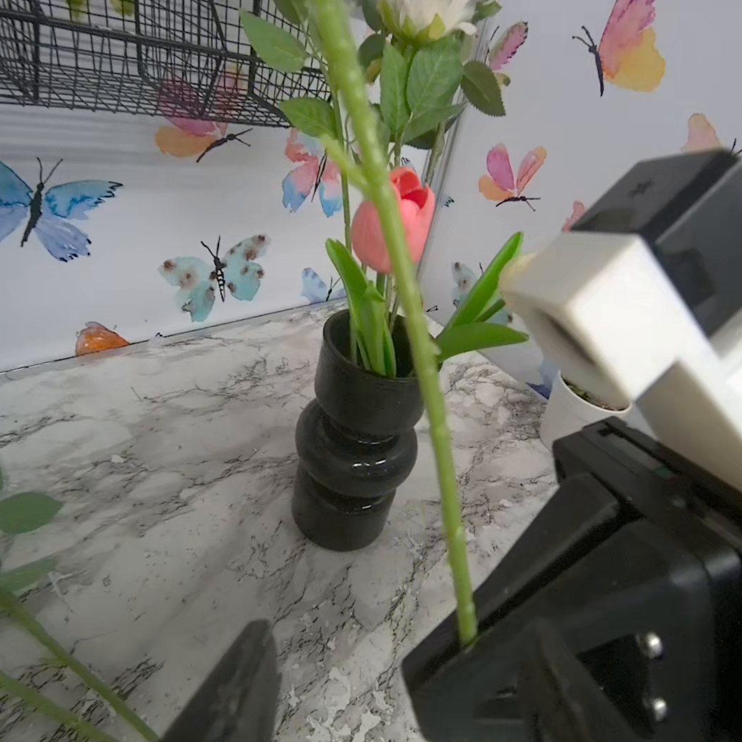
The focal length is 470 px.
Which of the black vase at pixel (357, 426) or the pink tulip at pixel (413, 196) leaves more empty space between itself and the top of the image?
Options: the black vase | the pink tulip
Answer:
the black vase
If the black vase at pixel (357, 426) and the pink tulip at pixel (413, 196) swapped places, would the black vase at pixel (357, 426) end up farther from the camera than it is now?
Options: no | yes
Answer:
no
